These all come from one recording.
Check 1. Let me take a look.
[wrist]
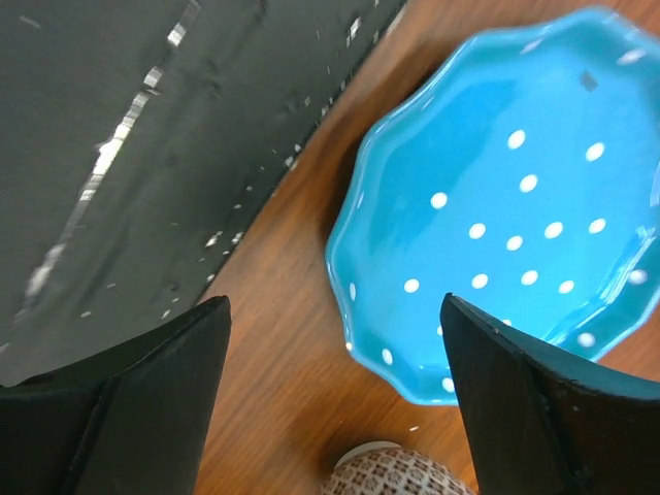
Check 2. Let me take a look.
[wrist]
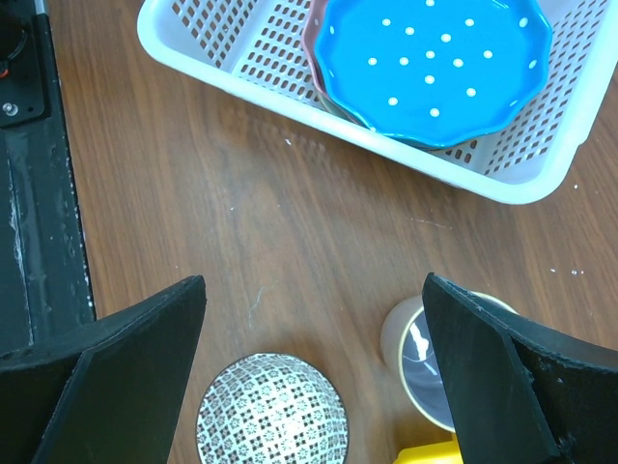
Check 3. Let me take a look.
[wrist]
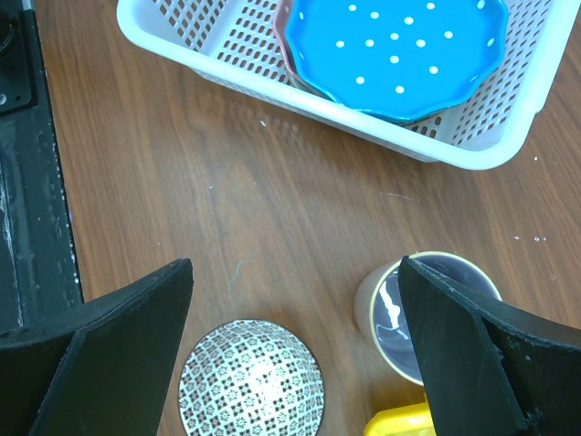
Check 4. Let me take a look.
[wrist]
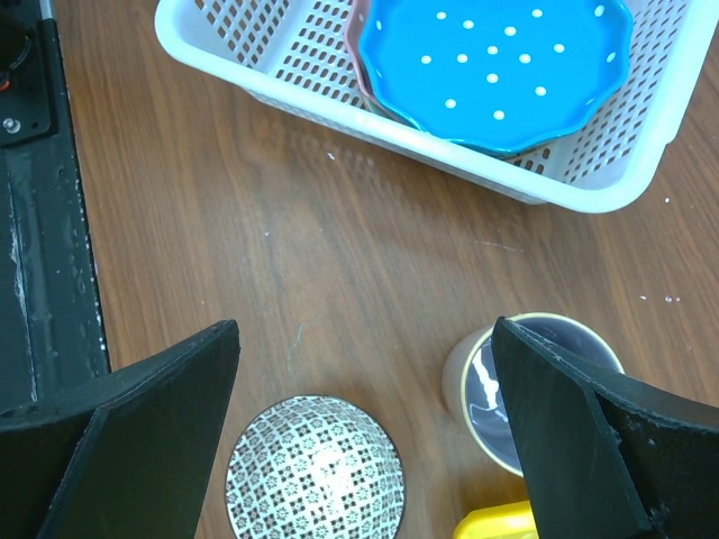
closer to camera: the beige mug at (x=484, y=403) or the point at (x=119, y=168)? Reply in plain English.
Going with the beige mug at (x=484, y=403).

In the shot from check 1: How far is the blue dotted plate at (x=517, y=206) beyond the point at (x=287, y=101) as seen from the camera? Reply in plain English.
by 0.036 m

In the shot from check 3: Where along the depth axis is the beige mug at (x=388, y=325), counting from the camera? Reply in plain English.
0.334 m or so.

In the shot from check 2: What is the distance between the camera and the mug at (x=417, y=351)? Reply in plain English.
Looks like 0.342 m.

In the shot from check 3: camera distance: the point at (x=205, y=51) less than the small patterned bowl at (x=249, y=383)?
no

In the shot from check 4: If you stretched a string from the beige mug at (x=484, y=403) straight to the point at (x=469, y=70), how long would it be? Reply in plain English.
It's about 0.253 m.

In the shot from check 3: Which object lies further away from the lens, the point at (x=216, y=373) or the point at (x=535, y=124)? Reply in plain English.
The point at (x=535, y=124) sits farther back.

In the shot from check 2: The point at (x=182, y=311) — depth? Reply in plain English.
Its depth is about 0.124 m.

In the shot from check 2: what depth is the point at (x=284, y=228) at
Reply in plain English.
About 0.370 m.

